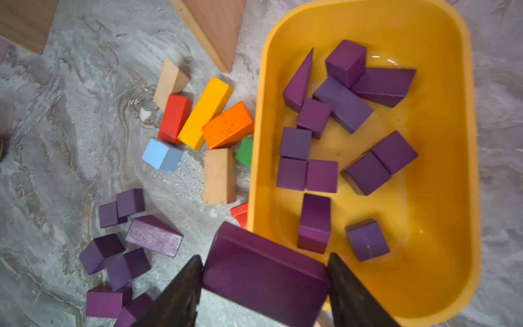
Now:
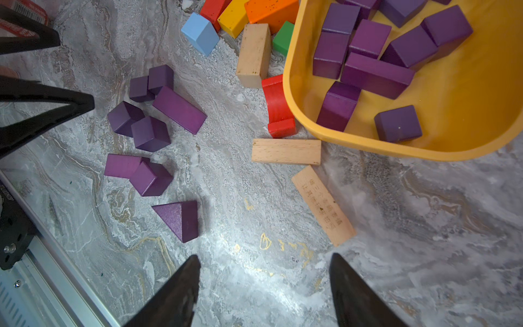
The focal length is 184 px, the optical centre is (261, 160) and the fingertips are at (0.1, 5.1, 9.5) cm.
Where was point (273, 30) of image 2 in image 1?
[234, 146]
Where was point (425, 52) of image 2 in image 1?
[381, 179]
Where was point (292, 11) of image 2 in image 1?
[248, 130]
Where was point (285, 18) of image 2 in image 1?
[243, 136]
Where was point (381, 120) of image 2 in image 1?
[351, 240]
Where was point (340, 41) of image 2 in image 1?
[299, 167]
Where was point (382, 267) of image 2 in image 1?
out of view
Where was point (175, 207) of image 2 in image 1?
out of view
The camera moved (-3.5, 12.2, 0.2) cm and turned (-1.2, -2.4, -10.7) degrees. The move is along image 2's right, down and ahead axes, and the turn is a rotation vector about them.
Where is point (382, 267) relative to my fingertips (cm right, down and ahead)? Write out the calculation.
Match in image 1: out of view, so can't triangulate
Depth ≈ 17.7 cm
Right of the camera ≈ 11.7 cm
Down from the camera ≈ 9.7 cm
Offset = (right, down, depth) − fingertips = (11.7, 9.7, 17.7) − (0.1, 5.1, 9.5) = (11.6, 4.6, 8.2) cm
Would the fingertips close on that exact spot? no
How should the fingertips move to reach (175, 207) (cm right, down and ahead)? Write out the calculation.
Match in image 1: out of view, so can't triangulate
Depth ≈ 20.4 cm
Right of the camera ≈ -9.5 cm
Down from the camera ≈ 4.8 cm
Offset = (right, down, depth) − fingertips = (-9.5, 4.8, 20.4) − (0.1, 5.1, 9.5) = (-9.6, -0.3, 10.9) cm
Would the fingertips close on that exact spot? no
